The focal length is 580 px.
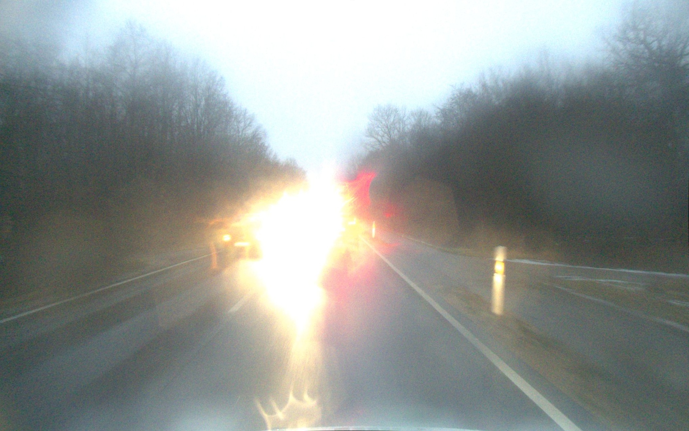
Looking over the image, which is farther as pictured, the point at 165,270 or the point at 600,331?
the point at 165,270

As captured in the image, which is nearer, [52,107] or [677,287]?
[677,287]

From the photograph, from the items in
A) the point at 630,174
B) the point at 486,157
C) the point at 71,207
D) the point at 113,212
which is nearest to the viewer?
the point at 71,207

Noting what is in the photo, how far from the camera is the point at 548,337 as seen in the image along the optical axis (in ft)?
26.0

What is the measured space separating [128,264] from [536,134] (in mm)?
19757

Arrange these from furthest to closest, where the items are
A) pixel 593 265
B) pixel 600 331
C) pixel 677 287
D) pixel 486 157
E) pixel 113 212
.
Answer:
pixel 486 157, pixel 113 212, pixel 593 265, pixel 677 287, pixel 600 331

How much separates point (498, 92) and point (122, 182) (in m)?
21.0

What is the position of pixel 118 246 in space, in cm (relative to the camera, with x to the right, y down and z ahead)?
(-1499, 214, 3754)

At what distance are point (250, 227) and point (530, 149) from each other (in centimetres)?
1632

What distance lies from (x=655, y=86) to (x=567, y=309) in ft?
66.1

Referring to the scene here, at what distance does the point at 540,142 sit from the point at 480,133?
5.74 metres

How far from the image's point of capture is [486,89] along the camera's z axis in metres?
30.6

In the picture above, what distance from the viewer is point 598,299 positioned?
12276 millimetres

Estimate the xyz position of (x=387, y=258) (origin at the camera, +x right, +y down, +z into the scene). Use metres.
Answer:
(1.30, 1.55, 20.16)

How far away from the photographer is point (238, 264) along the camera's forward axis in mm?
21819

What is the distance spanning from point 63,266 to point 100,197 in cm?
1167

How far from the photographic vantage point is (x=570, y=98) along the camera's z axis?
2776 centimetres

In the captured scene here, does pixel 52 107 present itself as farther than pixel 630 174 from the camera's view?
No

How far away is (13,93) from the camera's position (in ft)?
62.7

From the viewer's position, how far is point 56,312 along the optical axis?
10356mm

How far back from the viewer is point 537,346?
23.6 feet

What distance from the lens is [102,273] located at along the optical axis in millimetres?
17367

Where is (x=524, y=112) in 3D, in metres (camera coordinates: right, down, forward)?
(8.37, -4.56, 27.83)
